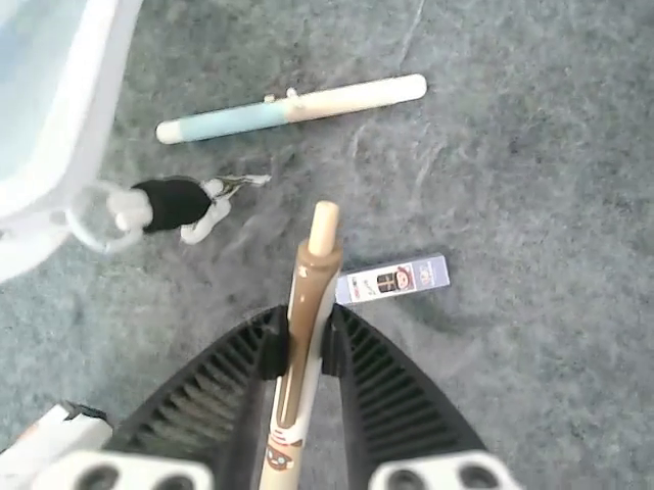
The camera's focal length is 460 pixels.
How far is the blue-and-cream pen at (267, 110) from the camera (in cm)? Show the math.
True size ≈ 14.4 cm
Edge pixels: (155, 131), (426, 81)
Size in pixels = √((426 - 155)² + (131 - 81)²) = 276 px
Depth = focal length × true size / size in pixels = 460 × 14.4 / 276 = 24.0 cm
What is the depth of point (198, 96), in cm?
24.9
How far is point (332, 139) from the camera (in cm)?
24.5
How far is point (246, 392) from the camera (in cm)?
9.7
